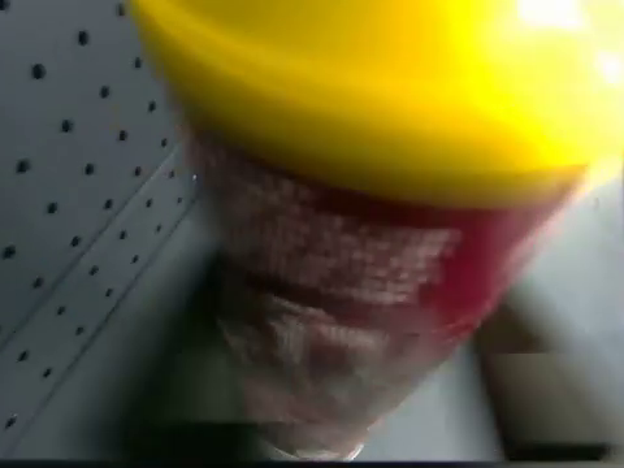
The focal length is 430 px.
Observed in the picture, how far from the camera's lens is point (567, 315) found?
243mm

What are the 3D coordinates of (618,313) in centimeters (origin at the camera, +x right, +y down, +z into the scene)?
(17.5, 4.6, 24.4)

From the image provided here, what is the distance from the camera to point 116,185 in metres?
0.22

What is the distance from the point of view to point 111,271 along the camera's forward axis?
233 millimetres

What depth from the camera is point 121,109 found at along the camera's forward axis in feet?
0.69

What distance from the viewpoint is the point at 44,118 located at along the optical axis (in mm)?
169

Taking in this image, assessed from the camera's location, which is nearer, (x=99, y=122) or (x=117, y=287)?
(x=99, y=122)

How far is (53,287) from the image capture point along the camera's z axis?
0.20 m

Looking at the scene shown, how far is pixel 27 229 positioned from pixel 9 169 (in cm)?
2.8

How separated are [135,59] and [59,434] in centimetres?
18.8

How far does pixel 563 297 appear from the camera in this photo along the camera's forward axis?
9.84 inches

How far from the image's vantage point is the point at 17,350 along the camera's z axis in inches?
7.55

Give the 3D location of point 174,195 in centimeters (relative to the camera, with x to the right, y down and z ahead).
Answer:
(-8.9, -2.5, 27.4)

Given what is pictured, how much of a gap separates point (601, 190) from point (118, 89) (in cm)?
31.6

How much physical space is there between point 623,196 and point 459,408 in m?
0.20

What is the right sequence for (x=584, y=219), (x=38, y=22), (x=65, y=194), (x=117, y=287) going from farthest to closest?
(x=584, y=219) → (x=117, y=287) → (x=65, y=194) → (x=38, y=22)

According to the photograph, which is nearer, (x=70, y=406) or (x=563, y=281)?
(x=70, y=406)

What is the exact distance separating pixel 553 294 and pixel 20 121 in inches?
11.03

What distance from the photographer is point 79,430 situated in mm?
206

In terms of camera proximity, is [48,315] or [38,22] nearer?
[38,22]

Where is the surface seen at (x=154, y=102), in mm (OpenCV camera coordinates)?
(-86, -72, 231)

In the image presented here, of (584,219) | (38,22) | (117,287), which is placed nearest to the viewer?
(38,22)

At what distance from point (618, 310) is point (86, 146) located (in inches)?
11.66
